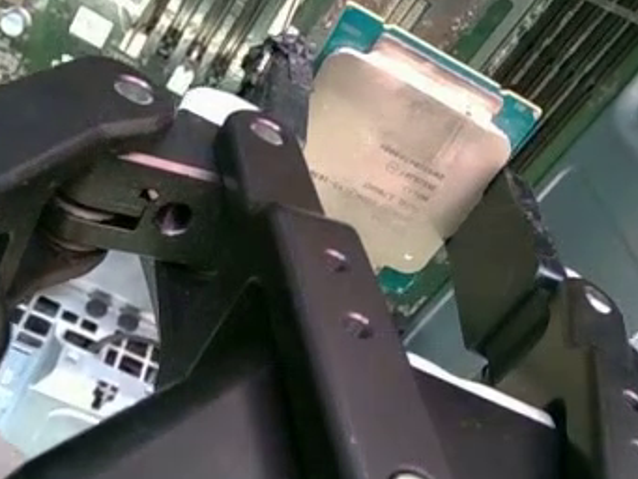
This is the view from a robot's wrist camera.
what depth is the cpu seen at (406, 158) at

15.0 cm.

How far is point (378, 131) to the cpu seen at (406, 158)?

0.8 cm.

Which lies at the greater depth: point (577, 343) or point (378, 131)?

Point (378, 131).

